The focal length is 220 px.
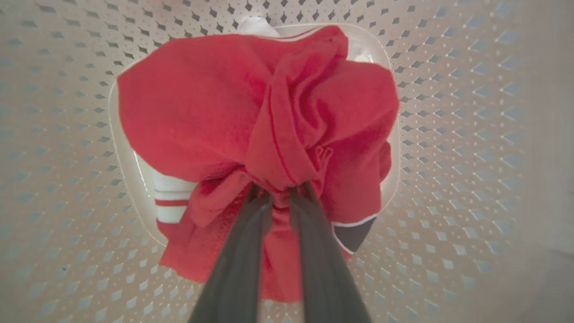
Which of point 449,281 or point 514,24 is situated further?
point 449,281

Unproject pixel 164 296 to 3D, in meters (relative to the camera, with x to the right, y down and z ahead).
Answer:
(-0.095, 0.113, 0.171)

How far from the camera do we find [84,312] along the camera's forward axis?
0.133 m

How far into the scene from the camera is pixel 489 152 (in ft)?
0.413

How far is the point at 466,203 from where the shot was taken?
0.469 ft

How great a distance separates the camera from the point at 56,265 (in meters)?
0.129

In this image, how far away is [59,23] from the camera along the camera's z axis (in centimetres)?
12.3

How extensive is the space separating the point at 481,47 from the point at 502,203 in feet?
0.292

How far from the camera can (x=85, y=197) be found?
0.159 metres

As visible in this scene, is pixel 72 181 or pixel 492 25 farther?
pixel 72 181

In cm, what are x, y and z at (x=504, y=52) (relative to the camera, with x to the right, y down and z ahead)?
(11.3, -5.2, 10.7)

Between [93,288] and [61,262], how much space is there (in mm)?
28

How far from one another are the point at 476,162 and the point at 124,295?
25.9 centimetres

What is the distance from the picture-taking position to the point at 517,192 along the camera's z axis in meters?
0.114

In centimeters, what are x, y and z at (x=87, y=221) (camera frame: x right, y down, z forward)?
(-14.3, 4.9, 15.6)

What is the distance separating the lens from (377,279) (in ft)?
0.529

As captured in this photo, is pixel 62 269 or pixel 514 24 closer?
pixel 514 24

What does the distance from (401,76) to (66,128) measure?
26.0 centimetres

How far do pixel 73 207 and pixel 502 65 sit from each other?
0.909 ft

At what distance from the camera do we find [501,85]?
11.3 centimetres
